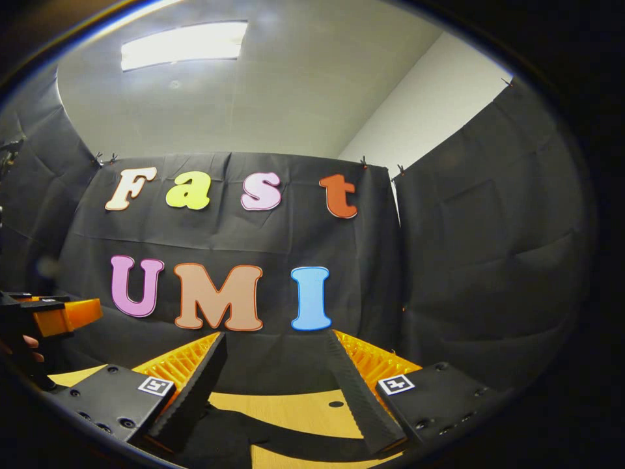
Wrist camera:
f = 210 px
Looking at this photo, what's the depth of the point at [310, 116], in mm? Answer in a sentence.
From the lens, the point at [310, 116] is about 2038 millimeters away.
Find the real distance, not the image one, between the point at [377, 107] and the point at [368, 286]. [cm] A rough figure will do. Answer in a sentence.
Taking depth into account, the point at [377, 107] and the point at [368, 286] are 216 centimeters apart.
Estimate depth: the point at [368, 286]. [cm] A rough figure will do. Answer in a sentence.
The point at [368, 286] sits 89 centimeters from the camera.
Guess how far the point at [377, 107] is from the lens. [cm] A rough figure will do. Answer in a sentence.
The distance between the lens and the point at [377, 107] is 191 centimeters.
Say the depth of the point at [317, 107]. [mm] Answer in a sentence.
The distance from the camera to the point at [317, 107] is 1911 millimeters.
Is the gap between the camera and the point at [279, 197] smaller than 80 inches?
Yes
